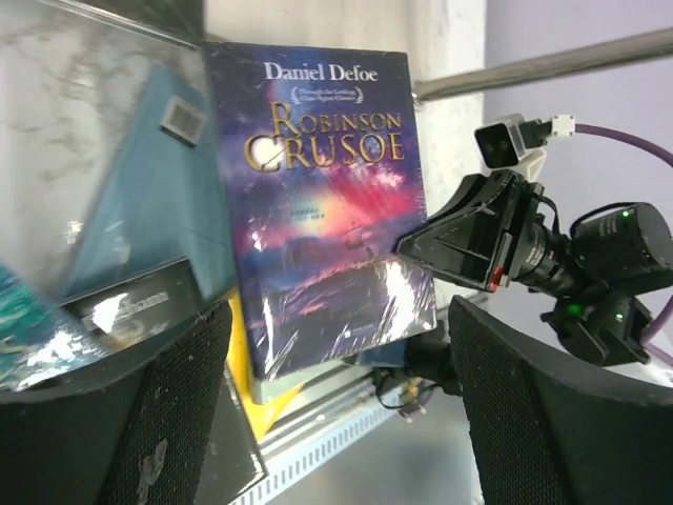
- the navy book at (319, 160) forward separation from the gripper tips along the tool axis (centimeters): 15
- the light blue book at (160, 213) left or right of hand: left
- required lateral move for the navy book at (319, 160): left
